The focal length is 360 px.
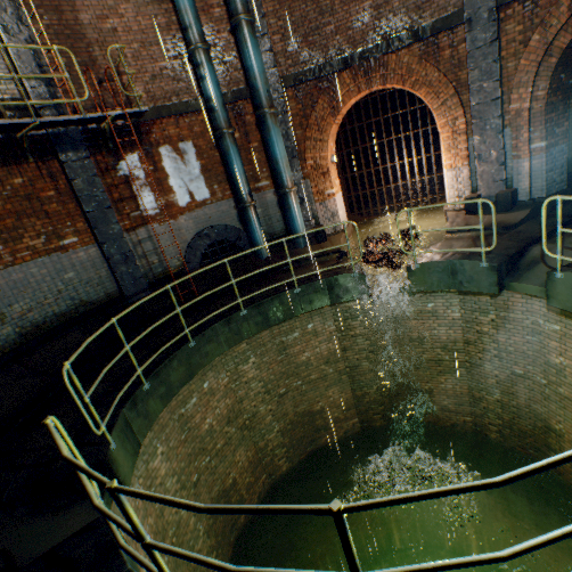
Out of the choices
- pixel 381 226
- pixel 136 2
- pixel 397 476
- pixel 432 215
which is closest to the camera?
pixel 136 2

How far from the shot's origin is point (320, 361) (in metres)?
9.77

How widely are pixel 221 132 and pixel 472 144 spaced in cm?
670

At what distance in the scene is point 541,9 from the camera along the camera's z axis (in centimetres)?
785

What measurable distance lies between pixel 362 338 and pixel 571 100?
8391 mm

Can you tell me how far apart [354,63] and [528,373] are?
896 centimetres

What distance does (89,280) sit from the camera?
368 inches

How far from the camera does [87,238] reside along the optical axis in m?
9.36

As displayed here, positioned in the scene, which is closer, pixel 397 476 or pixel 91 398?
pixel 91 398

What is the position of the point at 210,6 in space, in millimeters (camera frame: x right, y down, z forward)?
(-1941, -7246, 10149)

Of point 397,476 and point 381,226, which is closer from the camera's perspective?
point 397,476

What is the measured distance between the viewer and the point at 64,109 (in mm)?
8890

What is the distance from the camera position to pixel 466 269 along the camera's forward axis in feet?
24.7

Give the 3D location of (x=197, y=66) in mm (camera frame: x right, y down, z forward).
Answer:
(-2267, -5666, 10036)

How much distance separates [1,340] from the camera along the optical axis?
7593mm

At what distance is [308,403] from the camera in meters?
10.00

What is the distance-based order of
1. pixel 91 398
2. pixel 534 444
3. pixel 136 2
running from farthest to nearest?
pixel 136 2 → pixel 534 444 → pixel 91 398

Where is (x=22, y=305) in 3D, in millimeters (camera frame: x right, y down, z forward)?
(-5630, 457, 8067)

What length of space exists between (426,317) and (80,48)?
10.5m

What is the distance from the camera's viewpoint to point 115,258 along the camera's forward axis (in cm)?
966

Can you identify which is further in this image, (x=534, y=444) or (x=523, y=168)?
(x=523, y=168)

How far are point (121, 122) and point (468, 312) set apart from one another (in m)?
9.72

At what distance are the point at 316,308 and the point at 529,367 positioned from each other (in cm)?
487
